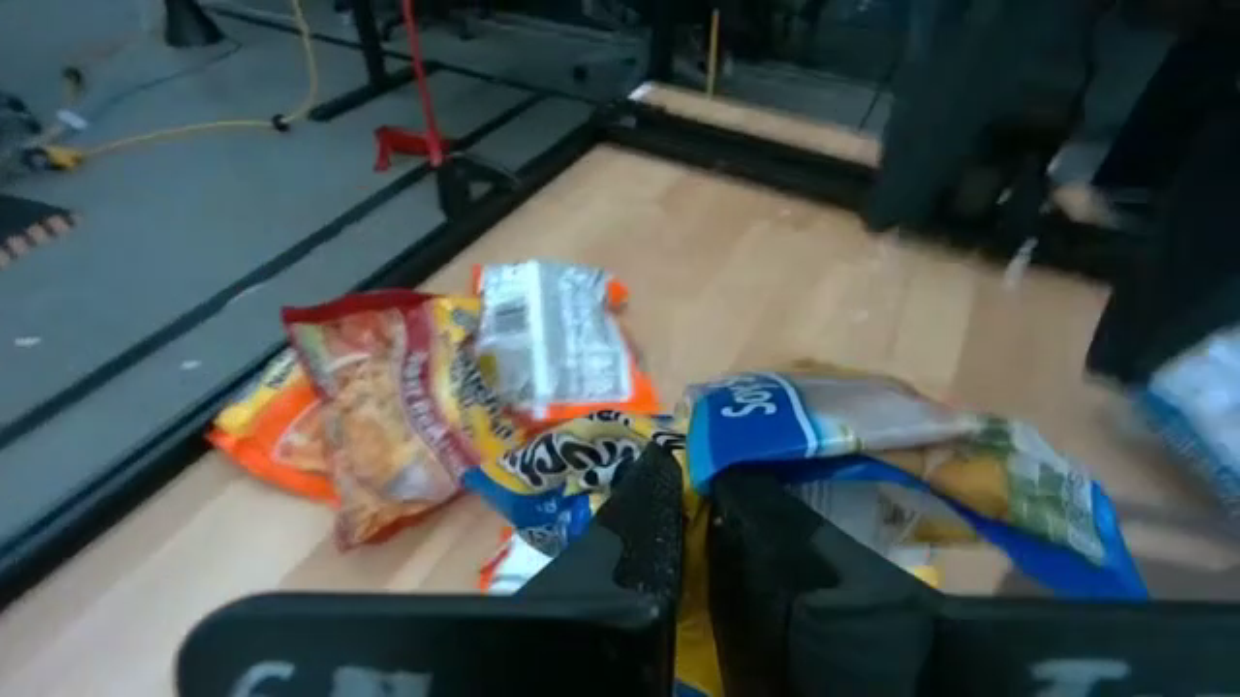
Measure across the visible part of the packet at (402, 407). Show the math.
Real size ≈ 8.6 cm
Edges: (327, 425), (491, 386)
Size in pixels = √((491 - 327)² + (425 - 386)²) = 169 px
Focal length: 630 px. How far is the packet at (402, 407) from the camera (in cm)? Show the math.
Distance = focal length × real size / size in pixels = 630 × 8.6 / 169 = 32.1 cm
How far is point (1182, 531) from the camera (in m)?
0.355
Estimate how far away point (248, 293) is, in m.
1.756
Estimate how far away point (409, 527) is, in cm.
33.2
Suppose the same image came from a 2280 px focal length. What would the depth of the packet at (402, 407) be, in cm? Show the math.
Distance = focal length × real size / size in pixels = 2280 × 8.6 / 169 = 116.0 cm
